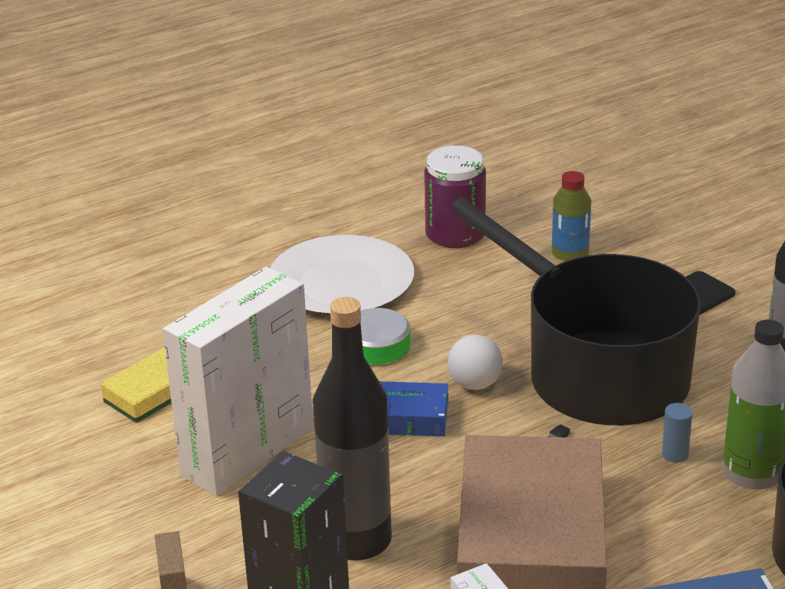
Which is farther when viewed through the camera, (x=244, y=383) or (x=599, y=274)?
(x=599, y=274)

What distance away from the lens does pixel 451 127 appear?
2577mm

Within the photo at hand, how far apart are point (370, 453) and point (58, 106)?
47.81 inches

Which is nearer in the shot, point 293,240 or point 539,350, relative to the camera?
point 539,350

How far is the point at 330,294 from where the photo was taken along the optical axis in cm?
218.1

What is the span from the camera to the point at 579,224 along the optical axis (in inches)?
87.01

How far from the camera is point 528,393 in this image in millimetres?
1995

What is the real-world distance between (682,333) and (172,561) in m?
0.64

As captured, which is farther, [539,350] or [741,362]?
[539,350]

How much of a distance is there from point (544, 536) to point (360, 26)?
1428 mm

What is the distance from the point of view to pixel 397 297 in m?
2.18

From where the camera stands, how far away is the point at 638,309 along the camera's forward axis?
2066 millimetres

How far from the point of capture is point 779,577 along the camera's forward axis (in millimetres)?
1716

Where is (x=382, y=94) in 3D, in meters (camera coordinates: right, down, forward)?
(-0.017, -0.325, 2.680)

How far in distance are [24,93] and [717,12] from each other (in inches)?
47.60

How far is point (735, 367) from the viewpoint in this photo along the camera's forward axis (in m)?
1.79

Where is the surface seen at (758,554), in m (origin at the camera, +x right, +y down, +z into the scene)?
(0.388, 0.276, 1.746)
